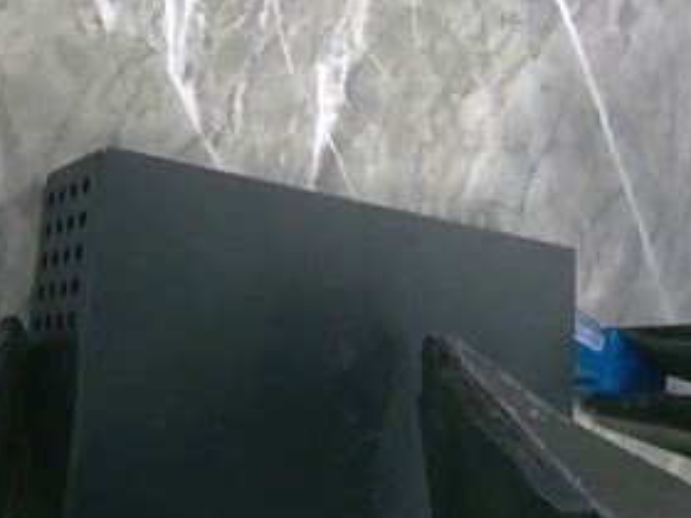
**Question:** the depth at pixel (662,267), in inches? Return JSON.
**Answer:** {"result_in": 10}

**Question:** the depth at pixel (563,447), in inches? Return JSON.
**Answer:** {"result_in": 4}

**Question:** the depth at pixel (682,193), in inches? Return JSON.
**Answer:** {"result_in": 10}

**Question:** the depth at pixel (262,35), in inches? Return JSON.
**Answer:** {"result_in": 7}

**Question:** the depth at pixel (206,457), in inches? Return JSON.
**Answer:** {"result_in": 6}

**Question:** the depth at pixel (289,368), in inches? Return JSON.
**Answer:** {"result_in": 6}

